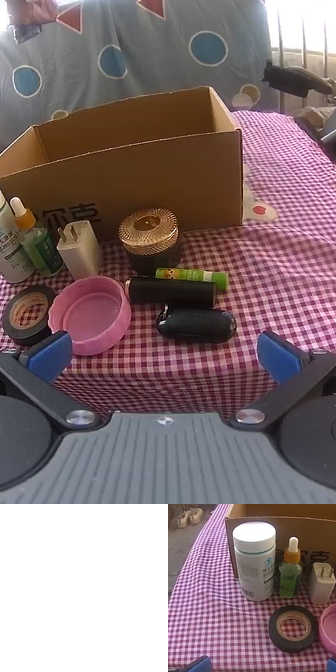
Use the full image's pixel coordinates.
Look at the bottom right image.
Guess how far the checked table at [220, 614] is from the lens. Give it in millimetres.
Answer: I'd say 255 mm.
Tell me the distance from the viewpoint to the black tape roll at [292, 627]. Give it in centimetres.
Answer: 22.9 cm, roughly.
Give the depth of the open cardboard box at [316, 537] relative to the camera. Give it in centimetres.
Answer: I'd say 23.7 cm.
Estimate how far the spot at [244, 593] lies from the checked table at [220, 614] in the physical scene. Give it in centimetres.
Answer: Roughly 4.6 cm in a straight line.
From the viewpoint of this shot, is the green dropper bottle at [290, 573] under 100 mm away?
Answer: No.
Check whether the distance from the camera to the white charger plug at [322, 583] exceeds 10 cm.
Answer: Yes.
